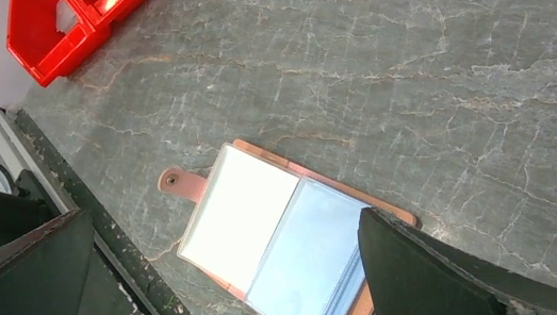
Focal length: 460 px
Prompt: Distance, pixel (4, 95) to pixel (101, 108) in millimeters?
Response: About 312 millimeters, straight-line.

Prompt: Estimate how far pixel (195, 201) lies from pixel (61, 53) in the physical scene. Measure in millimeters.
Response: I'd say 308 millimeters.

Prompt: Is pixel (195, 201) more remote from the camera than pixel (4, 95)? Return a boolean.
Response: false

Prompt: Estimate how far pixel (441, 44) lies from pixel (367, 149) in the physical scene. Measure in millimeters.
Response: Around 81 millimeters.

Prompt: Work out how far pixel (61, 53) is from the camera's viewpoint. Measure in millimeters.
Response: Roughly 542 millimeters.

